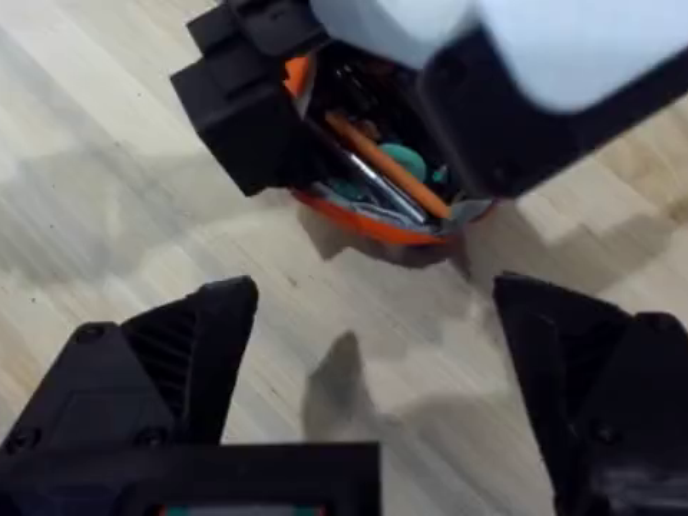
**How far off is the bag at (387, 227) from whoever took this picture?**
12.0 inches

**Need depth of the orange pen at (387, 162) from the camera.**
13.2 inches

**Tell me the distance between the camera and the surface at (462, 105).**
3.4 inches

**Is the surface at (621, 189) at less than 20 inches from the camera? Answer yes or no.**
yes

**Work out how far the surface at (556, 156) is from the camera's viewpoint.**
3.4 inches

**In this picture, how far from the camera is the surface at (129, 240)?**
15.9 inches

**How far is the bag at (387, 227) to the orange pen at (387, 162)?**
2.1 inches

